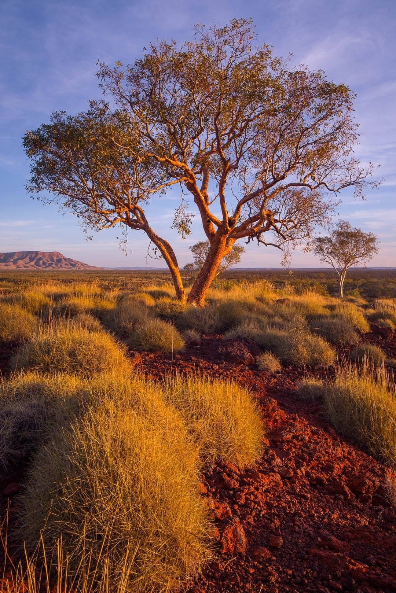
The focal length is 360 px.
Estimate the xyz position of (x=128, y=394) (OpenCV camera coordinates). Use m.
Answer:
(-0.71, 1.01, 3.63)

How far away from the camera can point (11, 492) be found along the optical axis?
2.93 m

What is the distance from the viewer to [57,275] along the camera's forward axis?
5519cm

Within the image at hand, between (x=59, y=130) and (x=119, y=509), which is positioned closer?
(x=119, y=509)

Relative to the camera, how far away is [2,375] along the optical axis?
5.30 m

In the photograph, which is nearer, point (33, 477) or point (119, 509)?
point (119, 509)

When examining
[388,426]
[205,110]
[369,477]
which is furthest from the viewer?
[205,110]

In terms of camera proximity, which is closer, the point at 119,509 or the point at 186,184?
the point at 119,509

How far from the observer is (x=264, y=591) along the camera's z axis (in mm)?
2138

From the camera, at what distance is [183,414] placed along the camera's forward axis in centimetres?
368

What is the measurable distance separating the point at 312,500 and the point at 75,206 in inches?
432

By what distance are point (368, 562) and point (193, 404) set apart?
1.99 metres

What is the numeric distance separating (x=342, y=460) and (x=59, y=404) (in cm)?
310

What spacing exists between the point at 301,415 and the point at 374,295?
29.4 meters

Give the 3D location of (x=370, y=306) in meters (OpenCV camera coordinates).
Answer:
(8.37, 0.48, 17.55)

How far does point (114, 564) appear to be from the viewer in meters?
2.10

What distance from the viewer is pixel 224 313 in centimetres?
1011

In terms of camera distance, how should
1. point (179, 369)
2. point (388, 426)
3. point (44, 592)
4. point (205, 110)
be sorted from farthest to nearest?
point (205, 110) > point (179, 369) > point (388, 426) > point (44, 592)

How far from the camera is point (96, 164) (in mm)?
9929

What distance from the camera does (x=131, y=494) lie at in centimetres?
237

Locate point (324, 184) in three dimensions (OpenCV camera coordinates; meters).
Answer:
(3.85, -3.43, 11.07)

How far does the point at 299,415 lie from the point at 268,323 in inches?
185

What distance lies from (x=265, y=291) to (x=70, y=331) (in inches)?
437
